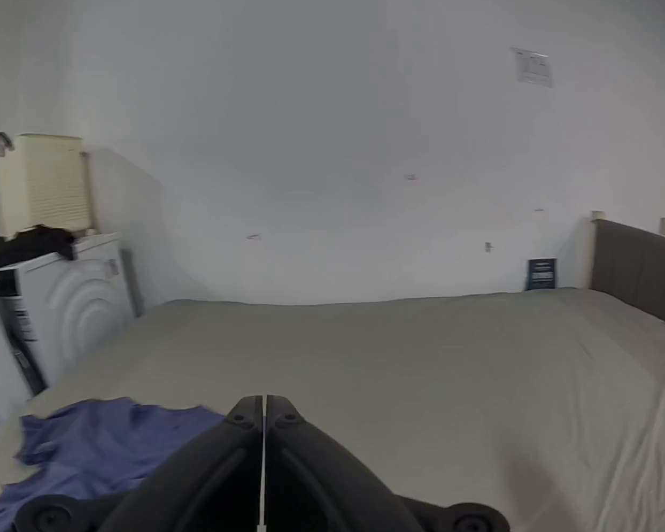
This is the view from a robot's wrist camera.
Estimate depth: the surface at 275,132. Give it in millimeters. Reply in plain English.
Around 1100 millimeters.
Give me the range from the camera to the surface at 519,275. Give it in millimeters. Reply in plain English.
About 1219 millimeters.
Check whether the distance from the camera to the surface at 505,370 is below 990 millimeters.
yes
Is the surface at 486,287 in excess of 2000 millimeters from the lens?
no
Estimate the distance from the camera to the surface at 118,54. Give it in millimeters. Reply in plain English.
Maybe 967 millimeters.
